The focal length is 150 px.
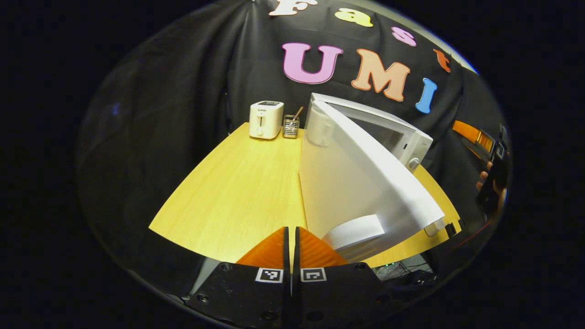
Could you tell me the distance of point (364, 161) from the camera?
11.5 cm

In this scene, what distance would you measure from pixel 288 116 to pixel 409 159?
0.538 metres

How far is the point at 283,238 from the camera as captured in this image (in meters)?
0.114

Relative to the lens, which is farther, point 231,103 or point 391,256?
point 231,103

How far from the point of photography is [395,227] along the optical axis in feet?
0.231

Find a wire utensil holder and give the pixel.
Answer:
[290,126]

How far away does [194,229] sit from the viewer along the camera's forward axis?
0.232 meters

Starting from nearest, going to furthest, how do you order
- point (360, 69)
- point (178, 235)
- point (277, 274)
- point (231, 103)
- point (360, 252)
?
point (277, 274) → point (360, 252) → point (178, 235) → point (360, 69) → point (231, 103)

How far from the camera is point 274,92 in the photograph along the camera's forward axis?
2.280 ft

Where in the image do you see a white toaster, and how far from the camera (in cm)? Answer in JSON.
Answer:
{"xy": [266, 120], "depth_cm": 53.5}

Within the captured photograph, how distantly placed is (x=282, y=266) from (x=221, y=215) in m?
0.254

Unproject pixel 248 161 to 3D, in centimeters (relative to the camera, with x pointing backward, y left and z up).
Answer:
(-45.2, 13.7, 2.1)

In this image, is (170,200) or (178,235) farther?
(170,200)

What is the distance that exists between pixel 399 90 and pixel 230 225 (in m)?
1.012

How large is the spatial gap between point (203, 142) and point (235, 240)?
0.608 meters

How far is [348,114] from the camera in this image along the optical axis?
323 mm

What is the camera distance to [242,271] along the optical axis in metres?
0.061

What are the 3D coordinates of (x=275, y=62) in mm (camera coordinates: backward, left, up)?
(-578, 84, 627)

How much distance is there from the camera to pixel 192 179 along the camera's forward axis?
34.8 centimetres
